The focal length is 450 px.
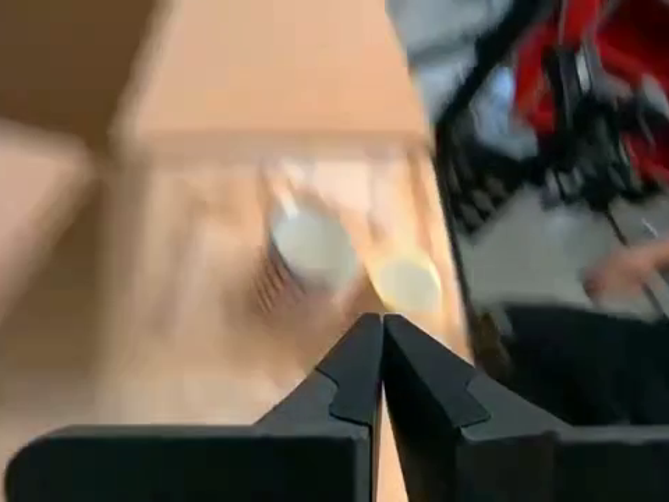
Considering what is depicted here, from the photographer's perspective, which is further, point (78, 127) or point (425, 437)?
point (78, 127)

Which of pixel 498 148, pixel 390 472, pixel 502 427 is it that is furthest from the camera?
pixel 498 148

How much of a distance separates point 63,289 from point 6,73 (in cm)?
19.0

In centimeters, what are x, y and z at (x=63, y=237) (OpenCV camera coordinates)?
(-24.9, -1.2, 41.7)

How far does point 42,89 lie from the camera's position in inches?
15.98

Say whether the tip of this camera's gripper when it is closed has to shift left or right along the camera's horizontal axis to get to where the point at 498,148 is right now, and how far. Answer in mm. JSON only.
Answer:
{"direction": "right", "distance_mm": 320}

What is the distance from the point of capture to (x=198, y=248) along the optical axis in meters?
0.476

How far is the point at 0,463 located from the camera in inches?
12.14

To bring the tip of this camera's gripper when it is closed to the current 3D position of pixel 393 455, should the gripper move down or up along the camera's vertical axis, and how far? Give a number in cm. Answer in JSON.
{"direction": "down", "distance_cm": 18.0}

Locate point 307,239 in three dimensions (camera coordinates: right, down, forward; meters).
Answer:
(-0.024, -0.011, 0.410)

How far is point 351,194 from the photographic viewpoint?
2.088 ft

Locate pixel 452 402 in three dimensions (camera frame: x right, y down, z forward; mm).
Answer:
(17, 21, 63)

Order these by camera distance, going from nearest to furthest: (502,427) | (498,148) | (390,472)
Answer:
(502,427) → (390,472) → (498,148)

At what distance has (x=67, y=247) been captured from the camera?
1.358 ft

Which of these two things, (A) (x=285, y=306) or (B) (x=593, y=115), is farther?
(B) (x=593, y=115)

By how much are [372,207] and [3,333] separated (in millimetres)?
445

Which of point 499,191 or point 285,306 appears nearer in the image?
point 285,306

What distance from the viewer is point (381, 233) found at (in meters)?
0.618

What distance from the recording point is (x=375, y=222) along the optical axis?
0.626 m

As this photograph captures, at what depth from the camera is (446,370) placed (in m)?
0.074

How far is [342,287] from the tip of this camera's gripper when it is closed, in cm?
31.4

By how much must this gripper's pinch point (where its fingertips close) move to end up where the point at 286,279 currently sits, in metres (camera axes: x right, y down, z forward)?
(-0.056, 0.006, 0.300)

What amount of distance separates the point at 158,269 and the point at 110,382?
0.383 ft

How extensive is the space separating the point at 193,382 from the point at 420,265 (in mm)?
235

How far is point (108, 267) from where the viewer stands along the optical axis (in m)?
0.420

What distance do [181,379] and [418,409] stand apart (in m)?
0.363

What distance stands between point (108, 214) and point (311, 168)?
0.276 m
